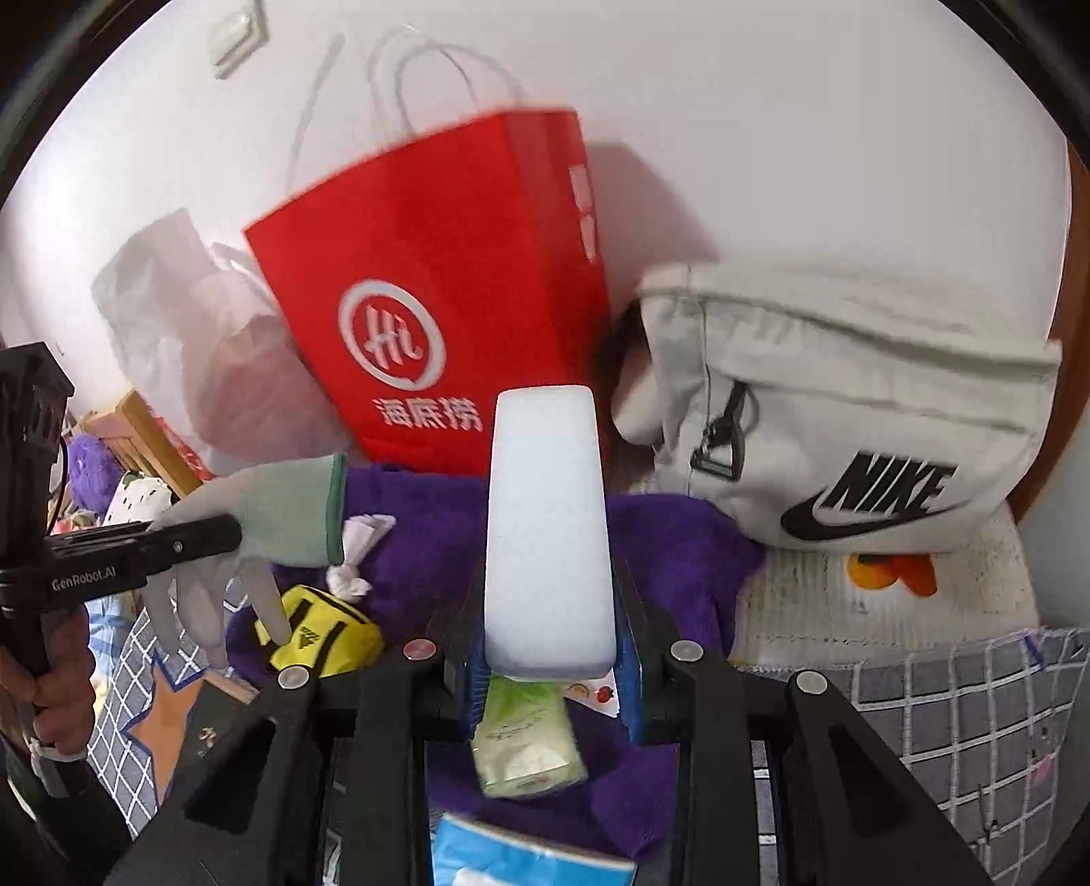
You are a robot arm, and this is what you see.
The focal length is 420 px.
- In the frame, is the yellow pouch to the right or to the left of the white foam sponge block at pixel x=546, y=558?
- Left
- Suppose the fingers open to 0.7 inches. Is the white foam sponge block at pixel x=546, y=558 too wide to slip between them? Yes or no?
- Yes
- If someone dragged the yellow pouch to the white foam sponge block at pixel x=546, y=558, would that drag bring the object closer to the camera or farther from it?
- Closer
